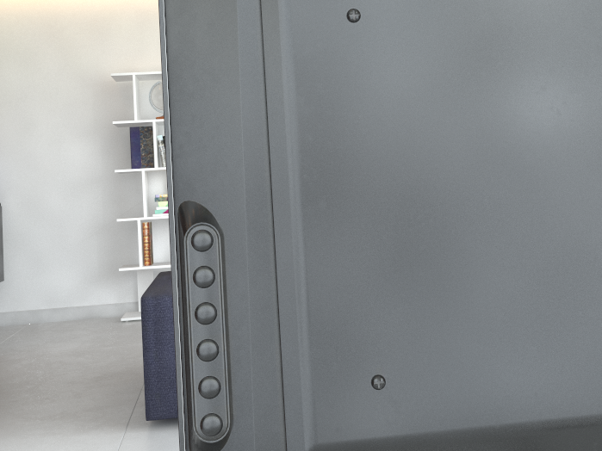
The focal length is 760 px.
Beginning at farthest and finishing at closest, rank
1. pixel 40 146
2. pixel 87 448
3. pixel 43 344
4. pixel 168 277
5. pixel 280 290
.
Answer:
pixel 40 146 > pixel 43 344 > pixel 168 277 > pixel 87 448 > pixel 280 290

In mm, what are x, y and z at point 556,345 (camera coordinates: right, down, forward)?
(151, 70, 460)

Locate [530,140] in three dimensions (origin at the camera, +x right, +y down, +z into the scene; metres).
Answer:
(0.14, -0.05, 0.45)

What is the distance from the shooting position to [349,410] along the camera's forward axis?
447 mm

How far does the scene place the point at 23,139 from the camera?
5805 mm

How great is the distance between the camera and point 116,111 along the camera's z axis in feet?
19.3

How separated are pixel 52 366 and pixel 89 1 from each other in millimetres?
2950

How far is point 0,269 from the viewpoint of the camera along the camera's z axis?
572 centimetres

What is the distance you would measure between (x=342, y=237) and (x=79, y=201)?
5.70 metres

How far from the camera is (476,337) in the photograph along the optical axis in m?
0.45

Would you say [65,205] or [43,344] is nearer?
[43,344]

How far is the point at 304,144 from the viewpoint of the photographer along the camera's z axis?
44cm

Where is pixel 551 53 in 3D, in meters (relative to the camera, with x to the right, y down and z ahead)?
(0.15, -0.10, 0.45)

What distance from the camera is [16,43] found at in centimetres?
577

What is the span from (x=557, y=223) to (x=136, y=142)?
17.8ft

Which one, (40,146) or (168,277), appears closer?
(168,277)

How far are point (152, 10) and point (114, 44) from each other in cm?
40

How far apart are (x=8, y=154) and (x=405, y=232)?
19.2 ft

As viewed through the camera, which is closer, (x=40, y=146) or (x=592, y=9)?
(x=592, y=9)

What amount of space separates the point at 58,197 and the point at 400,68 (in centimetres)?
574

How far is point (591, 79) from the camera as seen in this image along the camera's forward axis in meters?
0.46

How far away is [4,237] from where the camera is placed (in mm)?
5824

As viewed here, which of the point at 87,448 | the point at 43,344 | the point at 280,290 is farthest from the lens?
the point at 43,344
